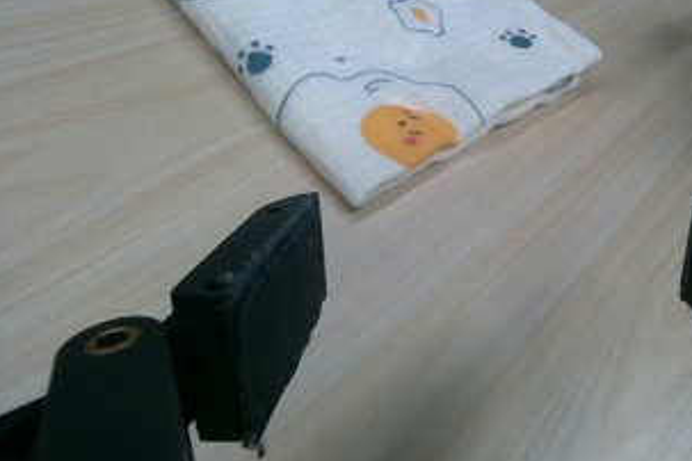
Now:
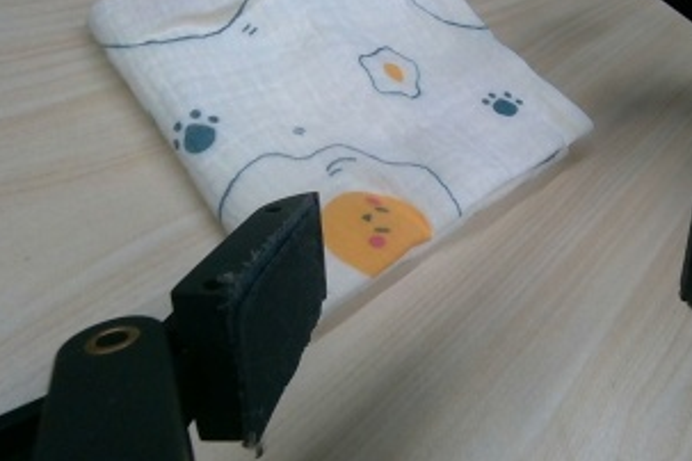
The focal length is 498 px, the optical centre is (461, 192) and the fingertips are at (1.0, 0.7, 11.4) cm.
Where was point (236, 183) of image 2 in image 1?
[291, 95]
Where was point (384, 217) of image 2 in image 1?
[416, 124]
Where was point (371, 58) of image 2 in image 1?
[399, 3]
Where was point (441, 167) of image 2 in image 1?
[465, 85]
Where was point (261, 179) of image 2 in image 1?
[311, 91]
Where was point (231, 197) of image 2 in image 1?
[288, 105]
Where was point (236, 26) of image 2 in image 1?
out of view
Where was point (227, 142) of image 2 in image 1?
[282, 63]
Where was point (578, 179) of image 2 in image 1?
[592, 105]
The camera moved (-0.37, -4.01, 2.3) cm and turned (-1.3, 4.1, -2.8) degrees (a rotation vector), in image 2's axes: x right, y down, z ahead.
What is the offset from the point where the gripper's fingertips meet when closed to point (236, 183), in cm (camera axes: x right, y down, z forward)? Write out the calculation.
In image 1: (291, 95)
Lens distortion: small
Corrected for the turn = (291, 95) rotated by (1.3, -4.1, 2.8) degrees = (255, 71)
Shift in y = 71 - 183 = -112 px
Pixels from centre = 71 - 192 = -121 px
Depth = (focal length · move down - pixels from centre · move ahead) / shift = (498 · (-4.01) - (-121) · 2.3) / (-112) = (-1996.98 - (-278.3)) / (-112) = -1718.68 / (-112) = 15.3 cm
Right of the camera = (x - centre x) · depth / focal length = (236 - 461) · 15.3 / 498 = -6.9 cm
Down from the camera = (y - centre y) · depth / focal length = (183 - 192) · 15.3 / 498 = -0.3 cm
From the fingertips = (right, down, depth) - fingertips = (-6.9, -0.3, 15.3) - (1.0, 0.7, 11.4) = (-7.9, -1.0, 3.9) cm
Would closing now pinch that exact spot? no
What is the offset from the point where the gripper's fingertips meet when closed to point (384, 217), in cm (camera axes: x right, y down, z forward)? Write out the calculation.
In image 1: (416, 124)
Lens distortion: small
Corrected for the turn = (416, 124) rotated by (1.3, -4.1, 2.8) degrees = (383, 109)
Shift in y = 109 - 217 = -108 px
Pixels from centre = 109 - 192 = -83 px
Depth = (focal length · move down - pixels from centre · move ahead) / shift = (498 · (-4.01) - (-83) · 2.3) / (-108) = (-1996.98 - (-190.9)) / (-108) = -1806.08 / (-108) = 16.7 cm
Right of the camera = (x - centre x) · depth / focal length = (384 - 461) · 16.7 / 498 = -2.6 cm
Down from the camera = (y - centre y) · depth / focal length = (217 - 192) · 16.7 / 498 = 0.8 cm
From the fingertips = (right, down, depth) - fingertips = (-2.6, 0.8, 16.7) - (1.0, 0.7, 11.4) = (-3.6, 0.1, 5.3) cm
Would closing now pinch that exact spot? no
